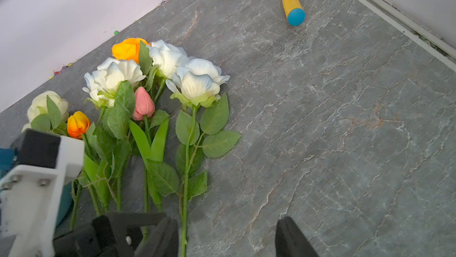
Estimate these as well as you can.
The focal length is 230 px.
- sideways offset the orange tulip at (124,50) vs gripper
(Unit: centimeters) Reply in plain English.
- Compared with the fingertips, the orange tulip at (124,50) sits off to the side by 17.9 centimeters to the left.
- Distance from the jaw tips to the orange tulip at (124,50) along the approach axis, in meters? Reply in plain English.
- For the fingertips to be even with the orange tulip at (124,50), the arm must advance 0.336 meters.
